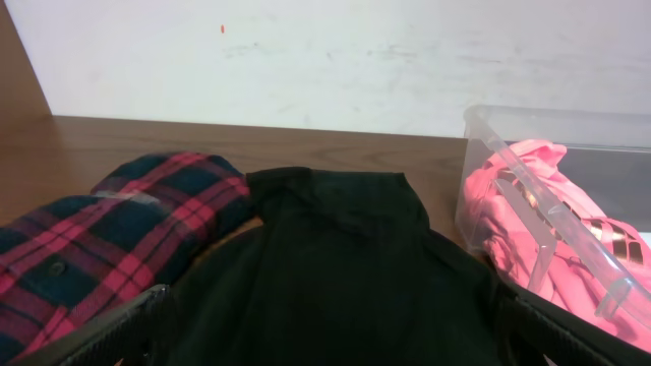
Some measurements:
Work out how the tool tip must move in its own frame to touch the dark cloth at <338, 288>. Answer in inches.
Move 0.3in right, 4.4in down and 4.9in forward.
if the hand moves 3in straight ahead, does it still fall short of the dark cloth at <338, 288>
Yes.
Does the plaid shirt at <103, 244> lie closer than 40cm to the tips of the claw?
Yes.
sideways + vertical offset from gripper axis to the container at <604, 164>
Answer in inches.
It's 12.1in right and 2.7in down in the gripper's frame.
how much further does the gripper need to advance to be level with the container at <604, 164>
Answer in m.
Something like 0.266m.
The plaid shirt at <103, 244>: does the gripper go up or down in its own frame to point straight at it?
It's down.
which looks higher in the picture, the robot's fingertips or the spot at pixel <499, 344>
In the picture, the robot's fingertips appear higher than the spot at pixel <499, 344>.
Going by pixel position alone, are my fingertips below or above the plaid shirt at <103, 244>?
In the image, the fingertips are below the plaid shirt at <103, 244>.
